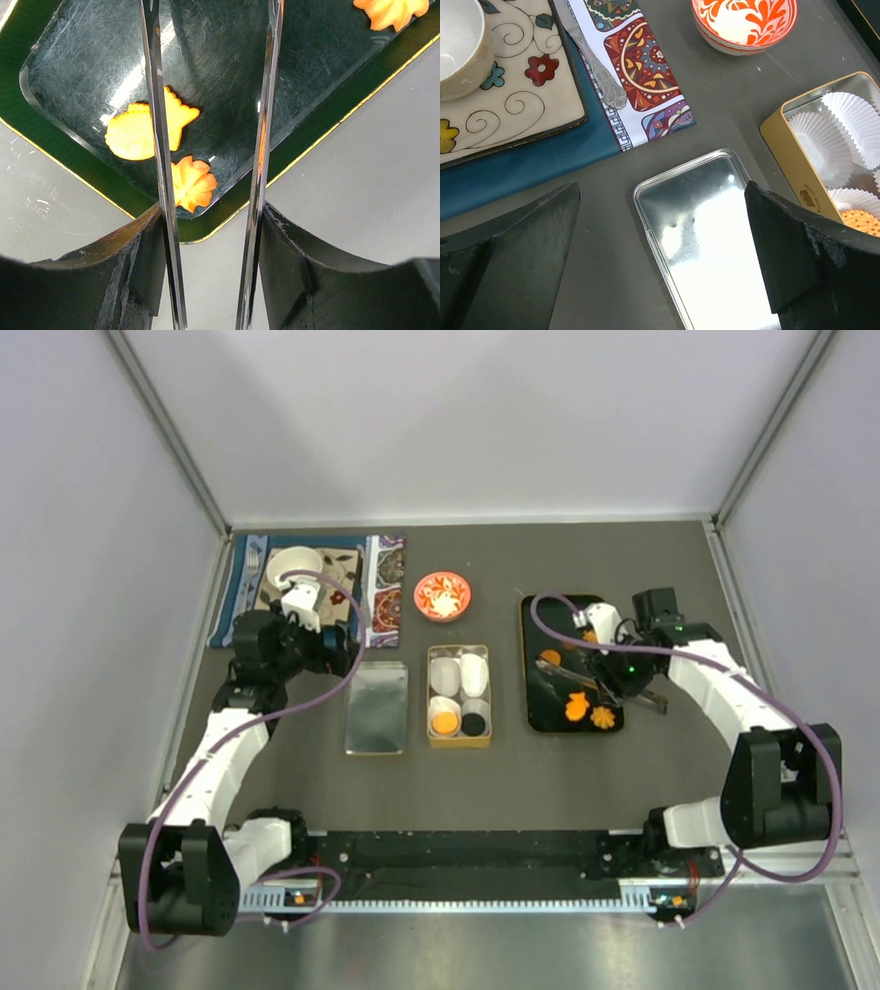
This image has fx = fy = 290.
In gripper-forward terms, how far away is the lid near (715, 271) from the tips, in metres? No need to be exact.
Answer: 0.01 meters
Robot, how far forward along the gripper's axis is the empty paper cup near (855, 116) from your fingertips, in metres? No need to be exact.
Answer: 0.15 meters
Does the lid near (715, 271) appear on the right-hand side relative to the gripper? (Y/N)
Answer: Y
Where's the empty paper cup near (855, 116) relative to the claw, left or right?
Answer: right
